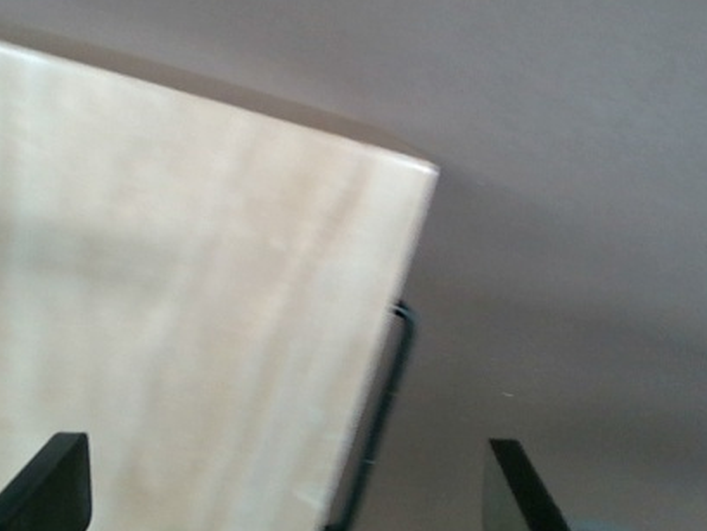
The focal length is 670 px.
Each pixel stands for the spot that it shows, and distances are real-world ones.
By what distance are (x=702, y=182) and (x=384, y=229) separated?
1.218 feet

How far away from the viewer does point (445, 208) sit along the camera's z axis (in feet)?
1.766

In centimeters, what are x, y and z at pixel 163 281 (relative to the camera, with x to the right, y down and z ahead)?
(-8.9, 0.7, 31.0)

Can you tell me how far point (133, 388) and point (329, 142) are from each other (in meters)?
0.150

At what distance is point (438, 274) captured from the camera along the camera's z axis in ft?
1.815

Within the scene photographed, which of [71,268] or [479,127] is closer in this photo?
[71,268]

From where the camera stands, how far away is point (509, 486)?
0.431 feet

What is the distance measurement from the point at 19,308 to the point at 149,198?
8.0 centimetres

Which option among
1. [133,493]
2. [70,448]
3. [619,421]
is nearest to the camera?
[70,448]

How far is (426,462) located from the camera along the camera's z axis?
1.969ft

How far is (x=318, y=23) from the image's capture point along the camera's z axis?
48.5cm

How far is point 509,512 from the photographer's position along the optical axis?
0.133 meters

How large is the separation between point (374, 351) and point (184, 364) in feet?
0.304

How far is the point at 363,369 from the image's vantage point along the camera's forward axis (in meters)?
0.338

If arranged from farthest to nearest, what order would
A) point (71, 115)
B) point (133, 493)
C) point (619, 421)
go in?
1. point (619, 421)
2. point (133, 493)
3. point (71, 115)

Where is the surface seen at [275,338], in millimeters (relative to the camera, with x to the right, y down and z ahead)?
(-38, 35, 326)

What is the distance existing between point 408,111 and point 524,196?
0.389ft

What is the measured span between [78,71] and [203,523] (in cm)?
23.0

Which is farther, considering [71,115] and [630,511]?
[630,511]

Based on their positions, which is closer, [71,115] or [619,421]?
[71,115]

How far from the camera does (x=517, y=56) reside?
512 millimetres

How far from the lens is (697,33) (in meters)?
0.525

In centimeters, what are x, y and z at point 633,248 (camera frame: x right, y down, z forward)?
(23.5, -1.5, 57.0)
